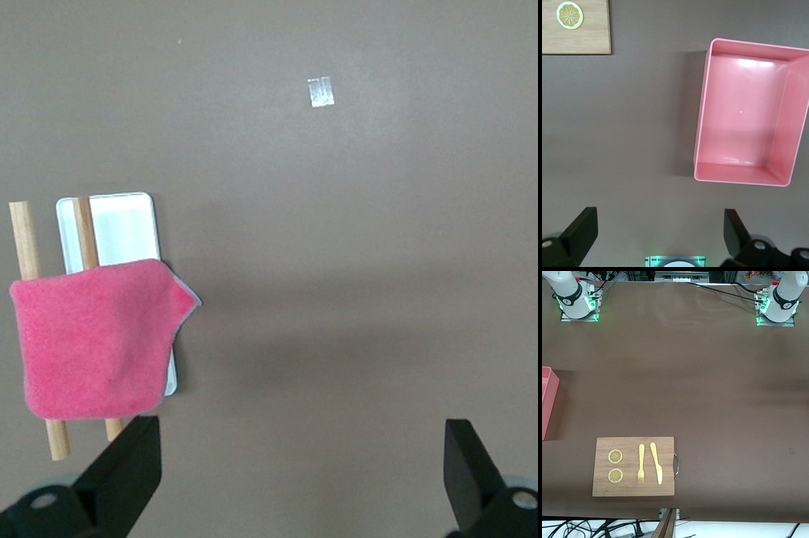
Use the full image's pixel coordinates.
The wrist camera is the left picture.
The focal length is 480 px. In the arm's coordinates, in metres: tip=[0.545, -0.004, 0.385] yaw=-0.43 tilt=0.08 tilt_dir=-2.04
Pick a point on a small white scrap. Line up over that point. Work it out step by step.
Small white scrap: pixel (321, 92)
Where the gripper would land: (327, 242)
Error right in the picture ≈ -0.002 m
Error up in the picture ≈ 0.166 m
Picture right, in the arm's axes = (cos(yaw), sin(yaw)) = (cos(-0.43), sin(-0.43)) = (0.909, -0.417)
Picture up, in the arm's axes = (-sin(yaw), cos(yaw)) = (0.417, 0.909)
Move = error right × picture right + error up × picture up = -0.002 × (0.909, -0.417) + 0.166 × (0.417, 0.909) = (0.067, 0.152) m
Goal = tip + move = (0.545, -0.004) + (0.067, 0.152) = (0.612, 0.148) m
Length of the move = √(0.067² + 0.152²) = 0.166 m
Lined up before the move (within 0.02 m)? 0.166 ≥ 0.02, so no
